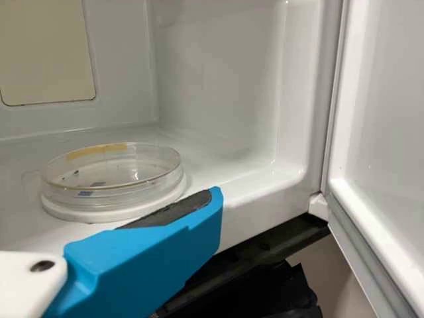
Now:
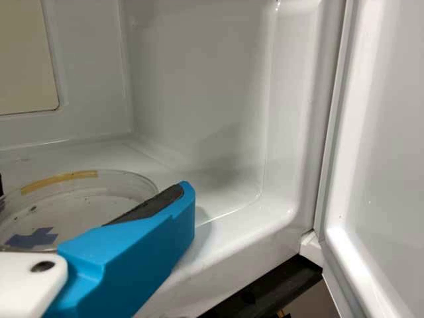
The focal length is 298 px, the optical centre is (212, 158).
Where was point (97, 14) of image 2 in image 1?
[129, 15]
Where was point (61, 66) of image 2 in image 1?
[99, 61]
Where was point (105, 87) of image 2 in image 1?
[134, 81]
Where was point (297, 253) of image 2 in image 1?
[306, 211]
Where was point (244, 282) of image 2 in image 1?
[260, 230]
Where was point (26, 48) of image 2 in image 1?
[70, 45]
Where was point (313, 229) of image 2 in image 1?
[320, 191]
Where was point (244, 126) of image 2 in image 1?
[260, 104]
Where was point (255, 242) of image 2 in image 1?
[269, 195]
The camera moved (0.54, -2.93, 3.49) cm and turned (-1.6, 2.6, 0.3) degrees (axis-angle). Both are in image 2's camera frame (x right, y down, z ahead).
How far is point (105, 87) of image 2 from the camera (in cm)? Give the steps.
In image 1: (134, 81)
Lens distortion: small
Without the rotation = (134, 81) rotated by (1.6, -2.6, -0.3) degrees = (118, 71)
Parallax in y = 71 - 87 = -16 px
Pixels from centre = 71 - 158 = -87 px
Depth = (focal length · move down - pixels from centre · move ahead) / parallax = (298 · (-2.93) - (-87) · 3.49) / (-16) = (-873.14 - (-303.63)) / (-16) = -569.51 / (-16) = 35.6 cm
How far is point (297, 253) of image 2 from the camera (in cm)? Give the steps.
In image 1: (306, 211)
Lens distortion: small
Without the rotation = (306, 211) rotated by (1.6, -2.6, -0.3) degrees = (291, 201)
Parallax in y = 201 - 253 = -52 px
Pixels from centre = 201 - 158 = 43 px
Depth = (focal length · move down - pixels from centre · move ahead) / parallax = (298 · (-2.93) - 43 · 3.49) / (-52) = (-873.14 - 150.07) / (-52) = -1023.21 / (-52) = 19.7 cm
